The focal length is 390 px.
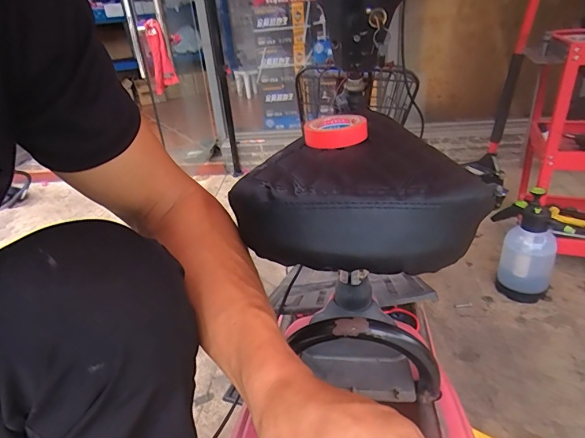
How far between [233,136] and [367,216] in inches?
74.14

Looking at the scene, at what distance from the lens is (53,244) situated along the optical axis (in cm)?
21.7

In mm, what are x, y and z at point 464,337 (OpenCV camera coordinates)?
(483, 333, 1109)

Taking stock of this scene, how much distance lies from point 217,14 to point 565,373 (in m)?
1.860

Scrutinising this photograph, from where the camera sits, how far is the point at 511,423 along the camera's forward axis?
88.8 centimetres

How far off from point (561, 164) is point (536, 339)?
53.9 centimetres

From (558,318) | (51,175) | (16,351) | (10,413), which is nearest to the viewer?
(16,351)

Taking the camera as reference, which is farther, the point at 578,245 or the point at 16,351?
the point at 578,245

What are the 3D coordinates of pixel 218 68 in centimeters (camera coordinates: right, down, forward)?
(-35.7, -72.5, 189.9)

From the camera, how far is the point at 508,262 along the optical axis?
1.235 m

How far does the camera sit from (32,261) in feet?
0.680

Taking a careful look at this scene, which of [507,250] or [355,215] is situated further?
[507,250]

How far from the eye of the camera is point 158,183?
31.5cm

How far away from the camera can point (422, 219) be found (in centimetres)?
26.5

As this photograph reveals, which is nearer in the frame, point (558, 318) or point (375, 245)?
point (375, 245)

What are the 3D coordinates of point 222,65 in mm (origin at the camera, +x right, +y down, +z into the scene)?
(-332, -732, 1882)

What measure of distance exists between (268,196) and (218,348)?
11.2 cm

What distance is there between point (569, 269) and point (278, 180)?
1426mm

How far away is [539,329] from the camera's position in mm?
1117

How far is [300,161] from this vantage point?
1.080 ft

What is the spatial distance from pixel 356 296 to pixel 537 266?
3.263 ft

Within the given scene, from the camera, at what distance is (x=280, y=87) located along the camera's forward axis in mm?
1973

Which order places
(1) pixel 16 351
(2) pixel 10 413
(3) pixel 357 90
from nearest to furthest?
(1) pixel 16 351
(2) pixel 10 413
(3) pixel 357 90
